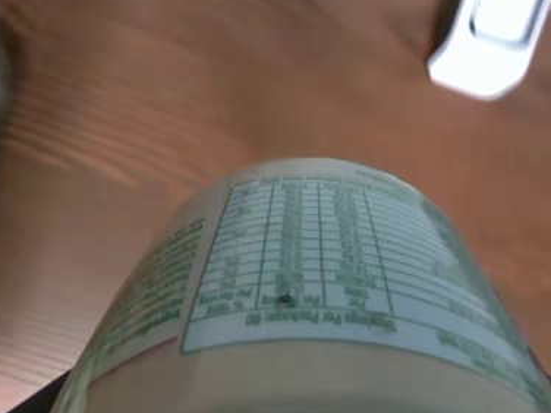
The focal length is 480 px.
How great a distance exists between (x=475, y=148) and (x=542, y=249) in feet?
0.449

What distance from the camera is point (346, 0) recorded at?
49.6cm

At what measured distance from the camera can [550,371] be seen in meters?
0.501

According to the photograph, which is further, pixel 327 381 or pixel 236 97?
pixel 236 97

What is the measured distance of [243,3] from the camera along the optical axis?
1.549ft

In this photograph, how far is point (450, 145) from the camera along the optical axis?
1.656ft

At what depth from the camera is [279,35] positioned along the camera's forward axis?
47.7 cm

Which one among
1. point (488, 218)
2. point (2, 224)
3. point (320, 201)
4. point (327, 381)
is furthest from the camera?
point (488, 218)

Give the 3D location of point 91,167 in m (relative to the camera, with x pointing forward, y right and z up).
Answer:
(0.428, -0.162, 0.035)

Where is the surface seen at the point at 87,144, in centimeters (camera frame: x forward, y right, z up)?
(42.9, -16.7, 5.6)

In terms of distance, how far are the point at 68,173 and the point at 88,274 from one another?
90 mm

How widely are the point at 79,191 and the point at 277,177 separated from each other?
377mm

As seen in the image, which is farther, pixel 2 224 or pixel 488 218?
pixel 488 218

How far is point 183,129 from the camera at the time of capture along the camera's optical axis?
44.8cm

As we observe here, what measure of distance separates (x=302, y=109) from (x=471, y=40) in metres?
0.176

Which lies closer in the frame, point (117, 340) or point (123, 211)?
point (117, 340)

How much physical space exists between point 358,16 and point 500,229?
275 millimetres

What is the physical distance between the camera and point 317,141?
18.65 inches

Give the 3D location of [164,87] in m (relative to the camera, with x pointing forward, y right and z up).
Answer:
(0.448, -0.103, 0.112)

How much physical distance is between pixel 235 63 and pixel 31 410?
16.95 inches

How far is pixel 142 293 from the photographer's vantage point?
0.074 m

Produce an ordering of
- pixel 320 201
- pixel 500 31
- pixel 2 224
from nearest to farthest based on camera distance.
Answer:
1. pixel 320 201
2. pixel 2 224
3. pixel 500 31

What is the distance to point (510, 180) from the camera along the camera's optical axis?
51.6cm
